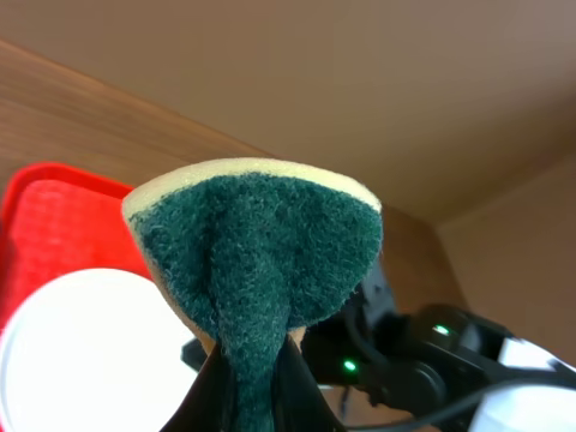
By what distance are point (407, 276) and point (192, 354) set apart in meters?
0.564

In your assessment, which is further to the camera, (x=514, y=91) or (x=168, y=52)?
(x=514, y=91)

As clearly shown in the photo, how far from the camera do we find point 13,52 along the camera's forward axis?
46.9 cm

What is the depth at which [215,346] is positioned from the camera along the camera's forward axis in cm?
8.3

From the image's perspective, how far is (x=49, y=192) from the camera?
40.5cm

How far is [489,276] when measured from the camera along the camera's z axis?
949mm

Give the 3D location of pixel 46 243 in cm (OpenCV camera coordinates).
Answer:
(-24.6, 2.8, 37.6)

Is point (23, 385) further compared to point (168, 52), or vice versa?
point (168, 52)

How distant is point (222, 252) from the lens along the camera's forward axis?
74 mm

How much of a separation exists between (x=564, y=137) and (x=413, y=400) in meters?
0.815

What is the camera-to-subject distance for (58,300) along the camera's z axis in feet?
1.165

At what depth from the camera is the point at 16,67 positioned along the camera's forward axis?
1.507 ft

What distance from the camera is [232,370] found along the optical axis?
7.7 cm

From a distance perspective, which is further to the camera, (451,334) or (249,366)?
(451,334)

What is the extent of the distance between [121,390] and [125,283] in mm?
109

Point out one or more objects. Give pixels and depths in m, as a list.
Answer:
- folded sponge (257,253): 0.076 m

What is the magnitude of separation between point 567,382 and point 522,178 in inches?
32.23

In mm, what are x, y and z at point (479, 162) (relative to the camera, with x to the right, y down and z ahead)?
(409, -115, 868)
